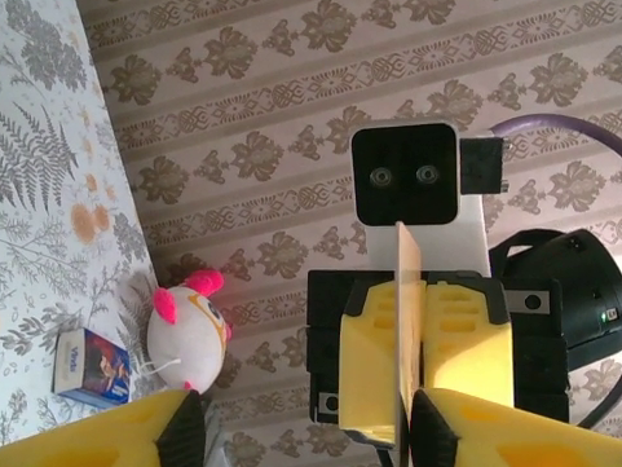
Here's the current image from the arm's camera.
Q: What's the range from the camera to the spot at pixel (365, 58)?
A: 25.9 in.
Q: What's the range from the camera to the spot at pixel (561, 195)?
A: 26.6 in.
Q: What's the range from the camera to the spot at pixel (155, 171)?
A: 27.5 in.
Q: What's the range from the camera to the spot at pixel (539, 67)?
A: 25.5 in.
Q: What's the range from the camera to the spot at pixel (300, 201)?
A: 27.2 in.
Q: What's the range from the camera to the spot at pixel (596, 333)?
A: 10.5 in.
